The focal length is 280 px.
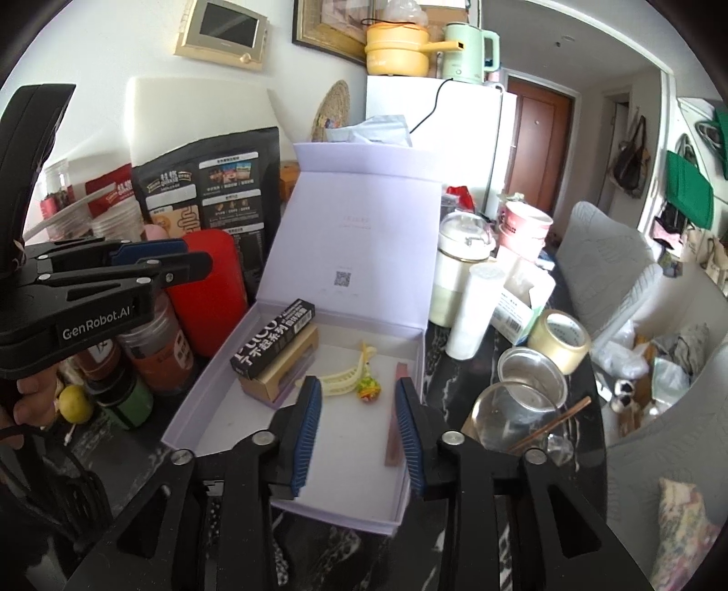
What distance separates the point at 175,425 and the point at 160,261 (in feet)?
0.584

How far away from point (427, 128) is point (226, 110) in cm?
62.9

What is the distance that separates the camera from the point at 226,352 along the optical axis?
29.6 cm

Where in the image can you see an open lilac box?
[412,359]

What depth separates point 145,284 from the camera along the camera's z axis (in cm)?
9.0

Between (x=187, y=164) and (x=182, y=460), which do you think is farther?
(x=187, y=164)

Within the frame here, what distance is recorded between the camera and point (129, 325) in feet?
0.269

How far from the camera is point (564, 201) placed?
2.479m

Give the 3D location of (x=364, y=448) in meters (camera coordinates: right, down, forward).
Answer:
(0.007, 0.141, 0.262)

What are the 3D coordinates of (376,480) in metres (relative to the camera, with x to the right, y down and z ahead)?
(0.018, 0.164, 0.235)

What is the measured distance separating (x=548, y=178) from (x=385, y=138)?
3472 mm

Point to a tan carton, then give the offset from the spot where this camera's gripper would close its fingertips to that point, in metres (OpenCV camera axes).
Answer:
[291,364], offset (-0.073, 0.022, 0.168)

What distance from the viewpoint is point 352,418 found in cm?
28.9

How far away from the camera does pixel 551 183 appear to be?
2.668 metres

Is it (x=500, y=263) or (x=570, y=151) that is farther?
(x=570, y=151)

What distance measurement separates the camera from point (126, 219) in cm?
18.8

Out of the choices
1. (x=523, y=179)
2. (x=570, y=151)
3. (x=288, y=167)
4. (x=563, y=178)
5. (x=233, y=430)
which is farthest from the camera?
(x=523, y=179)

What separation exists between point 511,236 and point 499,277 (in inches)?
5.78

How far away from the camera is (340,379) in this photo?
308 mm
